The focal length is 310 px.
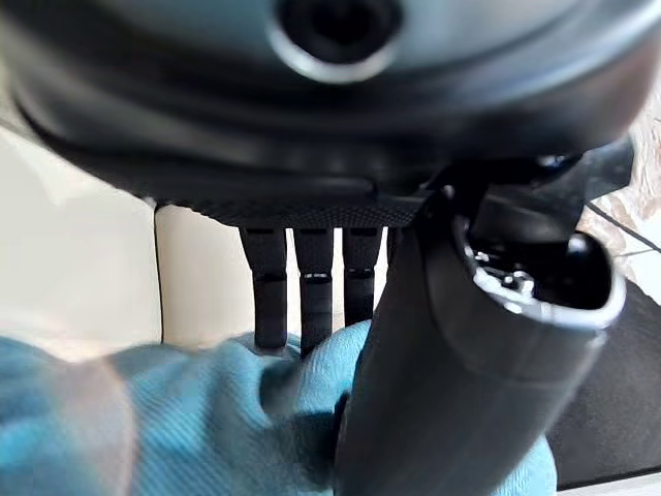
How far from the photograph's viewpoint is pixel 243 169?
0.193 feet

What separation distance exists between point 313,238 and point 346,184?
0.06 metres

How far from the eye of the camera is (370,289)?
0.14m

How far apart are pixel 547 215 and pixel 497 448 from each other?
0.05m

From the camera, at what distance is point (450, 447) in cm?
6.4

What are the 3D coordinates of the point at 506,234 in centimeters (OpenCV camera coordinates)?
(3.2, -0.5, 6.2)

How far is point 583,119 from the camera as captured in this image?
0.05 m

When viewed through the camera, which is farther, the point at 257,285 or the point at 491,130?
the point at 257,285

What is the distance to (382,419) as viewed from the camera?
70 mm

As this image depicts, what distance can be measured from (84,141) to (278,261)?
8.8 centimetres

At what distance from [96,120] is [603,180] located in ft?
0.30

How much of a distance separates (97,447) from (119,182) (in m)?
0.08

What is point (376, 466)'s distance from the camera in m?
0.07

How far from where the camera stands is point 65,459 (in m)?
0.09

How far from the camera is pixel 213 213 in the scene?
0.264 feet

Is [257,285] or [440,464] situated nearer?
[440,464]

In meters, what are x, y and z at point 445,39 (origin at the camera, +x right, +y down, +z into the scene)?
(0.014, -0.030, 0.043)

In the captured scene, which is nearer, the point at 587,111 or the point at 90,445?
the point at 587,111

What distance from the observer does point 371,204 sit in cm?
7.5

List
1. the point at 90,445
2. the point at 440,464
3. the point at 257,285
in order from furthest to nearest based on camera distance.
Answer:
the point at 257,285, the point at 90,445, the point at 440,464

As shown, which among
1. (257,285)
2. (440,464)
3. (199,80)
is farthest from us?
(257,285)

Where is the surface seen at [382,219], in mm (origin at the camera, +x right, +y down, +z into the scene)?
(10, -11, 84)

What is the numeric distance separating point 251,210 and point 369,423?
0.06 meters
